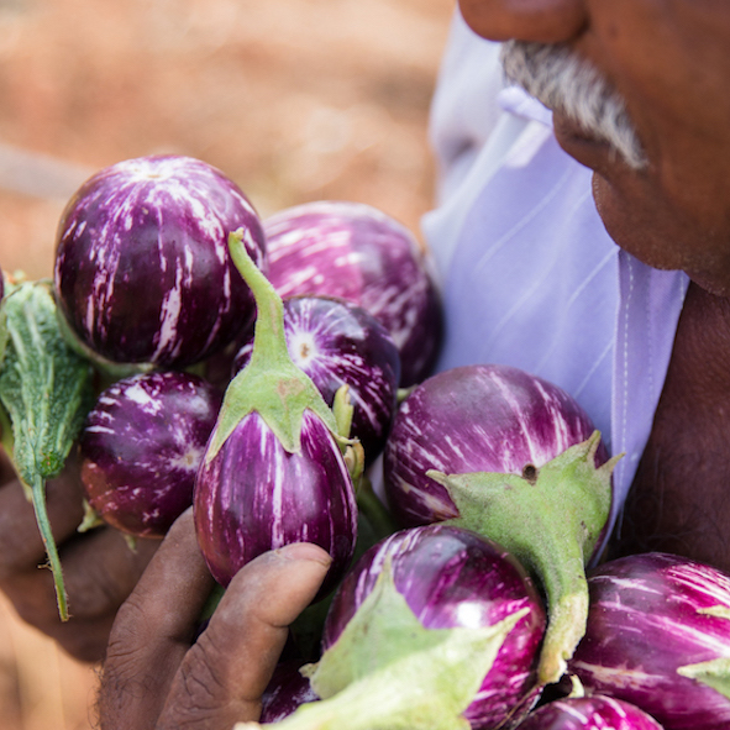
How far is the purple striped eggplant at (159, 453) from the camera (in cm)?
77.5
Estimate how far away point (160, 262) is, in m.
0.786
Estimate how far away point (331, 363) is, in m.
0.790
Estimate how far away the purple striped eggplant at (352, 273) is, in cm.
86.0
